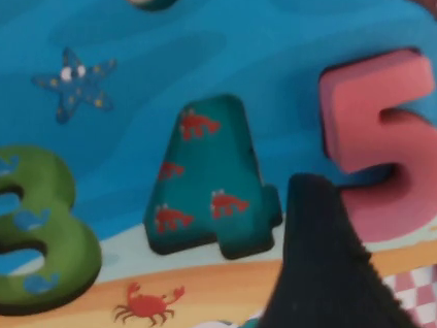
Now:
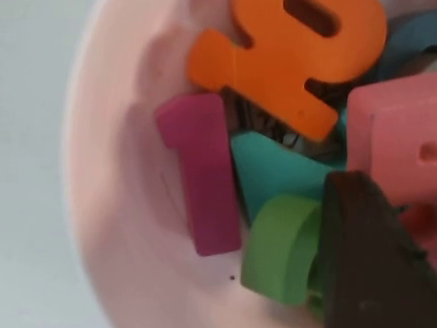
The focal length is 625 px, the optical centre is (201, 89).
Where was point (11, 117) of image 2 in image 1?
out of view
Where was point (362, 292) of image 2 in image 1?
on the gripper
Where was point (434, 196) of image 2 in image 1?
moved
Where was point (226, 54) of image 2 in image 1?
out of view
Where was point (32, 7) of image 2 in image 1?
out of view
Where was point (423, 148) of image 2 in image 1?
moved
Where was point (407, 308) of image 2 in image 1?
on the gripper
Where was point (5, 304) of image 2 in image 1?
out of view
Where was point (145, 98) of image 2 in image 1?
out of view
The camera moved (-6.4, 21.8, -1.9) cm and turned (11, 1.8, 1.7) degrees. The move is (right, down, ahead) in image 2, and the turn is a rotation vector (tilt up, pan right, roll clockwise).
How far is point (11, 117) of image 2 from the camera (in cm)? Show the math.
Same point in image 1: out of view, so can't triangulate
Depth ≈ 15.2 cm
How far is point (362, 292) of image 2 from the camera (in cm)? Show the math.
Same point in image 1: it moves with the camera, so can't triangulate
Depth ≈ 7.1 cm
